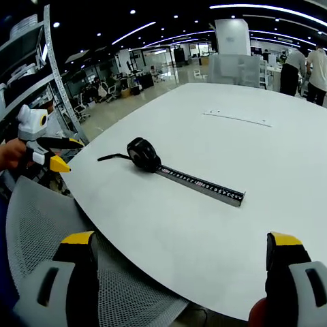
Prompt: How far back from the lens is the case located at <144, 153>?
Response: Somewhere near 14.3in.

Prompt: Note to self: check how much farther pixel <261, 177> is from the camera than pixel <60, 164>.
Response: Depth difference is 2.0in.

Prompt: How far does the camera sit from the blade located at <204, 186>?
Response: 11.9in or so.

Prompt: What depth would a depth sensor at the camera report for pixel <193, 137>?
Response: About 18.5in.

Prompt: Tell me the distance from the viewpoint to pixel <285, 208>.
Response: Pixel <285, 208> sits about 8.3in away.

